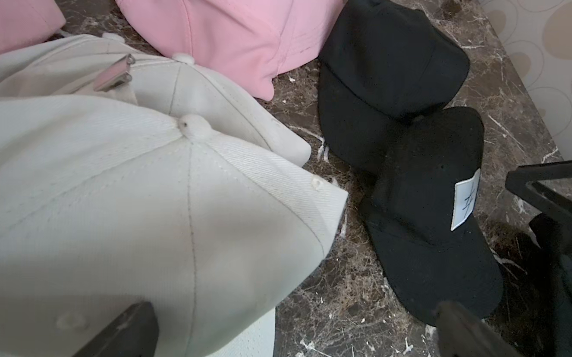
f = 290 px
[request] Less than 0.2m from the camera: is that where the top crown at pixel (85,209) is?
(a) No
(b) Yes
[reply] (b) Yes
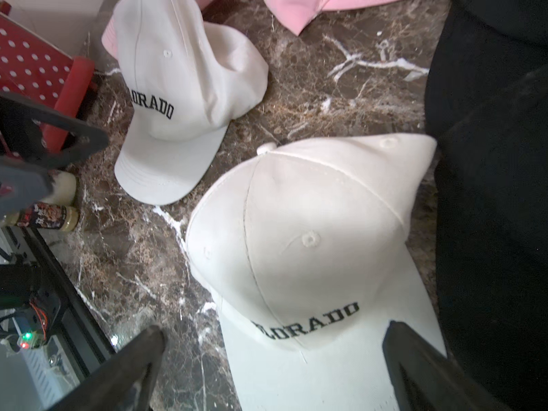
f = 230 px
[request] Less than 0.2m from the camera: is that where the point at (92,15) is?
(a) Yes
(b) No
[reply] (b) No
